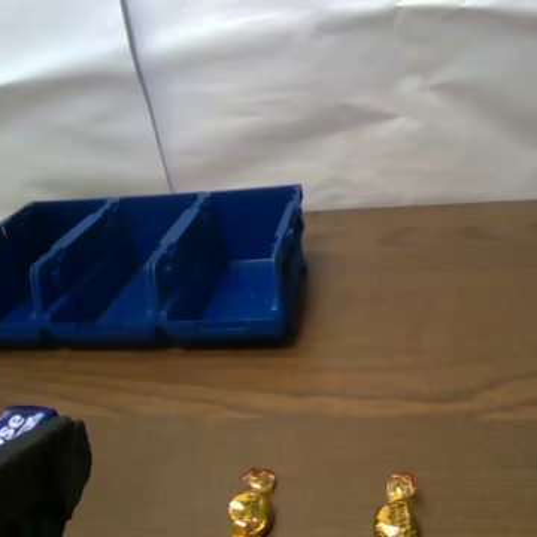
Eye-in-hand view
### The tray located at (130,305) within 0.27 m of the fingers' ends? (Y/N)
N

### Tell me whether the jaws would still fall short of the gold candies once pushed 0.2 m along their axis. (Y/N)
N

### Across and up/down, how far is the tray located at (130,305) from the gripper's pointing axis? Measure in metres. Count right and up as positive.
[-0.186, -0.173]

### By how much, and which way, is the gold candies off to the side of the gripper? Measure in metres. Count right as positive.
-0.039

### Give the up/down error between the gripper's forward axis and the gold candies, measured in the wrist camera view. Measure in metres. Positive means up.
-0.160

